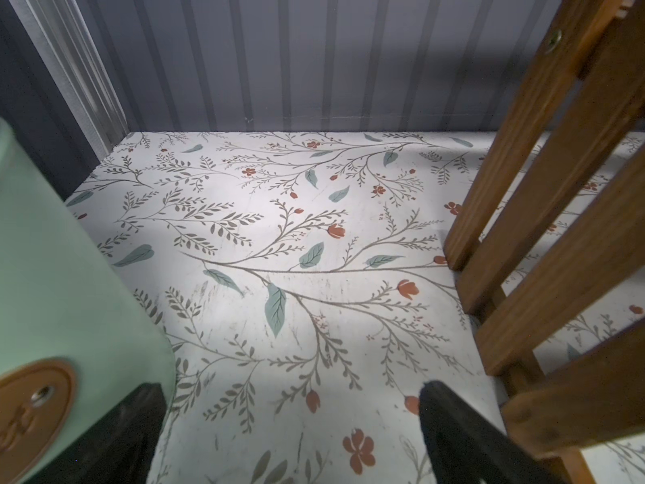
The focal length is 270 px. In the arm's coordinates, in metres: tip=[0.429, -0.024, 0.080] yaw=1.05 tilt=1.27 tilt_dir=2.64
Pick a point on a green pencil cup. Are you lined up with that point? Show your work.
Green pencil cup: at (6, 251)
Spot straight below the gripper: (294, 443)
Error right in the picture ~ -0.068 m
Error up in the picture ~ 0.014 m
Picture right, in the arm's axes = (cos(yaw), sin(yaw)) = (cos(1.05), sin(1.05)) = (0.498, 0.867)
Picture up, in the arm's axes = (-sin(yaw), cos(yaw)) = (-0.867, 0.498)
Move = error right * picture right + error up * picture up = -0.068 * (0.498, 0.867) + 0.014 * (-0.867, 0.498) = (-0.046, -0.052) m
New position = tip + move = (0.429, -0.024) + (-0.046, -0.052) = (0.383, -0.076) m
Length of the move = sqrt((-0.046)**2 + (-0.052)**2) = 0.069 m
Lined up (within 0.02 m)? 0.069 >= 0.02, so no
